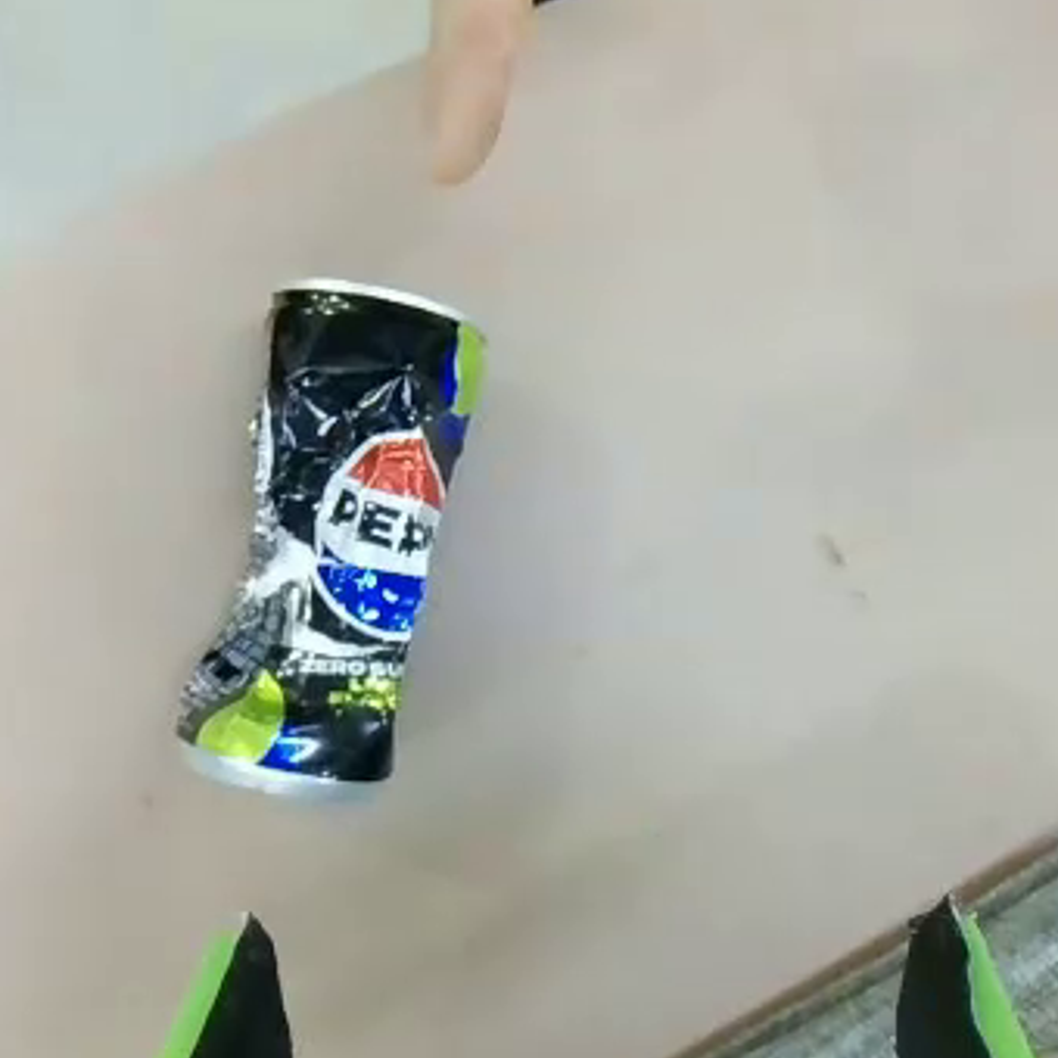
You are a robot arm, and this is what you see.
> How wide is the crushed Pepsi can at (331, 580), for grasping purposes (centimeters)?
It measures about 4.1 cm.
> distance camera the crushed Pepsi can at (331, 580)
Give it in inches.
It's about 9.6 in away.
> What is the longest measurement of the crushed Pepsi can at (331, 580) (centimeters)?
Around 11.0 cm long.
